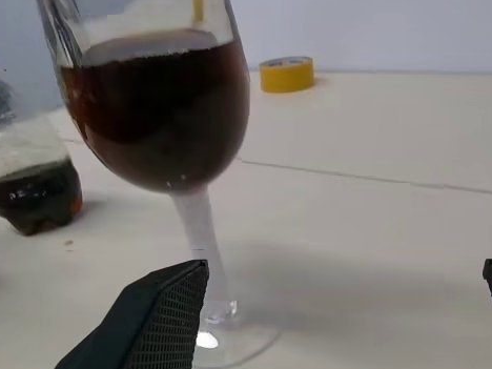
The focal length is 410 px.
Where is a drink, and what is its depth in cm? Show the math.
Position in the image: (158, 101)
Edges: (79, 127), (248, 98)
Size in pixels = sqrt((248 - 79)^2 + (127 - 98)^2) = 171 px
Physical size ≈ 6.6 cm
Distance from the camera = focal length * physical size / size in pixels = 410 * 6.6 / 171 = 15.8 cm
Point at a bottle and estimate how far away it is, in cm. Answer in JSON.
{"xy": [25, 170], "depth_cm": 33.1}
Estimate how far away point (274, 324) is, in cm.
22.7
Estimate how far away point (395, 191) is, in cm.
33.8
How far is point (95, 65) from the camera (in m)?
0.140
